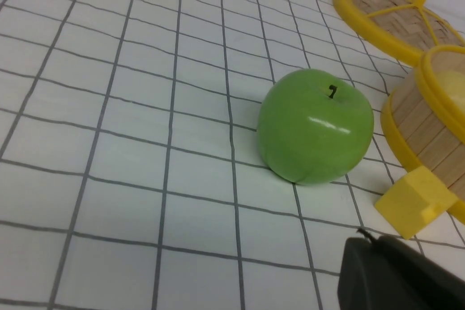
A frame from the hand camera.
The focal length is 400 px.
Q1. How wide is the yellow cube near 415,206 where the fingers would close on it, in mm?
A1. 48 millimeters

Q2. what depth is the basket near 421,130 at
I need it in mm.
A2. 345 millimeters

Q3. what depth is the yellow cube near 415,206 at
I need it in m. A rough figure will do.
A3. 0.28 meters

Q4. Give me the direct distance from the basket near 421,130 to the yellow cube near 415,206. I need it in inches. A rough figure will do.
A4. 4 inches

